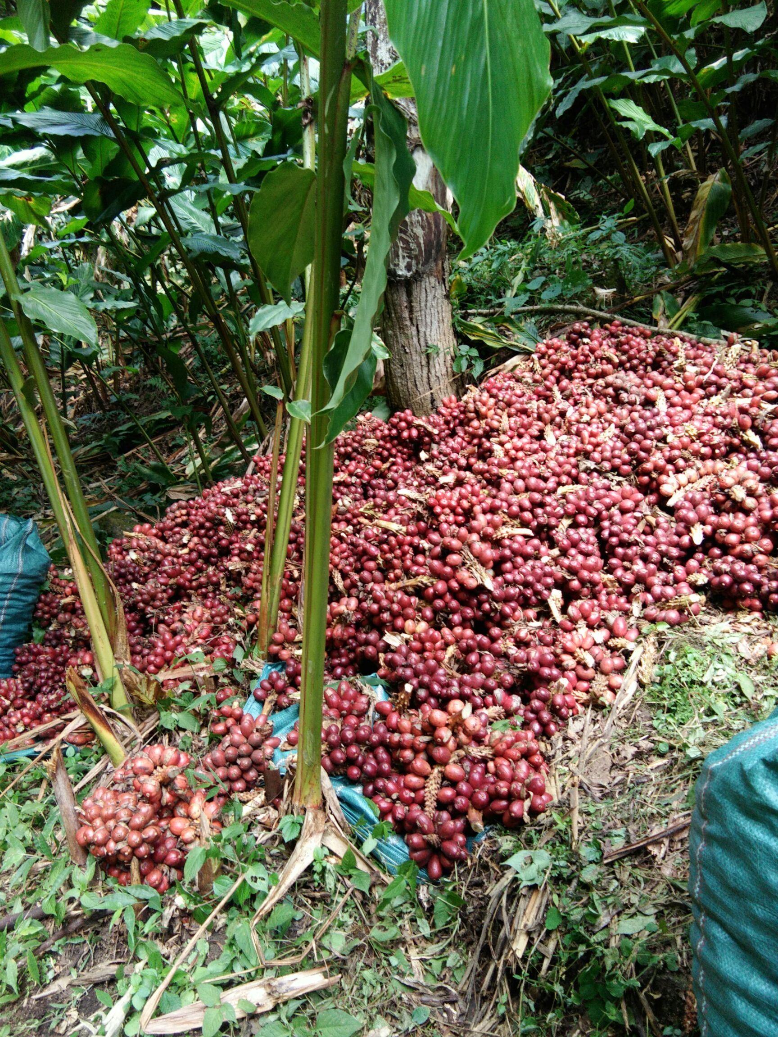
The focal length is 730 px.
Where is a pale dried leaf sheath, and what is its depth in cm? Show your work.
Location: (65, 805)
Edge pixels: (55, 746), (81, 867)
Size in the image = √((81 − 55)² + (867 − 746)²) = 124 px
Real size ≈ 15.0 cm
Depth = focal length × real size / size in the image = 730 × 15.0 / 124 = 88.3 cm
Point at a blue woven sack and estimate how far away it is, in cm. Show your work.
Location: (340, 783)
Edge pixels: (260, 675), (423, 881)
Size in the image = √((423 − 260)² + (881 − 675)²) = 263 px
Real size ≈ 32.9 cm
Depth = focal length × real size / size in the image = 730 × 32.9 / 263 = 91.3 cm
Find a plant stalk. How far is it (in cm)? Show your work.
Location: (297, 425)
Edge pixels: (264, 657), (301, 48)
Size in the image = √((301 − 264)² + (657 − 48)²) = 610 px
Real size ≈ 86.2 cm
Depth = focal length × real size / size in the image = 730 × 86.2 / 610 = 103.2 cm
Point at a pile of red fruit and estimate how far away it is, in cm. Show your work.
Location: (147, 817)
Edge pixels: (107, 871), (189, 758)
Size in the image = √((189 − 107)² + (871 − 758)²) = 140 px
Real size ≈ 16.9 cm
Depth = focal length × real size / size in the image = 730 × 16.9 / 140 = 88.1 cm
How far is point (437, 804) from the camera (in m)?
0.873
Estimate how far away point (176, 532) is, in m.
1.411
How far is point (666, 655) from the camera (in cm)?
99.6
